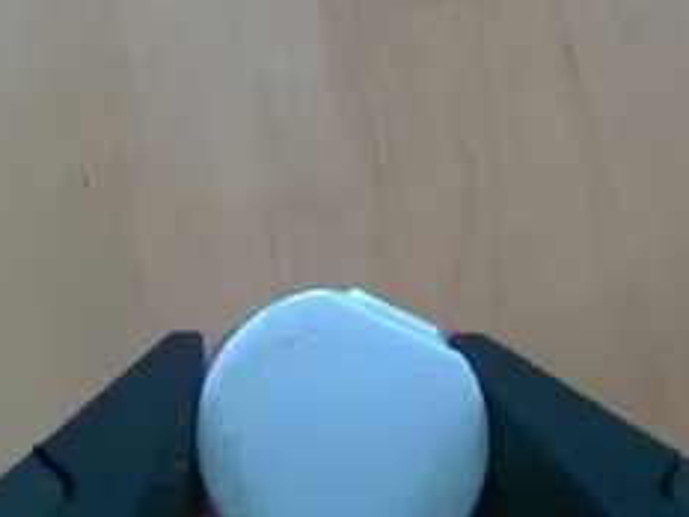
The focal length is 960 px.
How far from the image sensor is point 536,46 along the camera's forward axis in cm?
19.7

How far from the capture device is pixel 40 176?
203 mm

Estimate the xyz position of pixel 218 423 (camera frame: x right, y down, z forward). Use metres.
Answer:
(-0.012, 0.015, 0.088)

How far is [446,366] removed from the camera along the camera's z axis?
91 millimetres

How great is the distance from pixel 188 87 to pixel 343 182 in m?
0.040

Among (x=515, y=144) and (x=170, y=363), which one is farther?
(x=515, y=144)

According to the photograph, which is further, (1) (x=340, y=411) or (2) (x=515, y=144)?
(2) (x=515, y=144)

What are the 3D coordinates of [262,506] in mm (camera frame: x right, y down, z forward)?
(-8, 22, 87)

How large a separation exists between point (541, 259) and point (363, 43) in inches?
2.25

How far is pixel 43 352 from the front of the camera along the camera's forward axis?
0.642ft

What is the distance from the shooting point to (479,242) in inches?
7.53

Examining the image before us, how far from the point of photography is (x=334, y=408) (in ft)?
0.290

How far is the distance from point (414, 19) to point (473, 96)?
2.1 centimetres

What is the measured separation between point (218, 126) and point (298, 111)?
0.017 meters

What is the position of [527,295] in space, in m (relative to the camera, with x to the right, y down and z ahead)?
(0.034, 0.007, 0.189)

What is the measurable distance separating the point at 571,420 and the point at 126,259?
13.1 cm

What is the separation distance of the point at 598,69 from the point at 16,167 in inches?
4.85

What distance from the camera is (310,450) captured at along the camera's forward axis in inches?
3.46

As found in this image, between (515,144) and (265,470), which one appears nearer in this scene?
(265,470)

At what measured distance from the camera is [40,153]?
204 mm

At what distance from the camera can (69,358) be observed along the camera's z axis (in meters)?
0.195
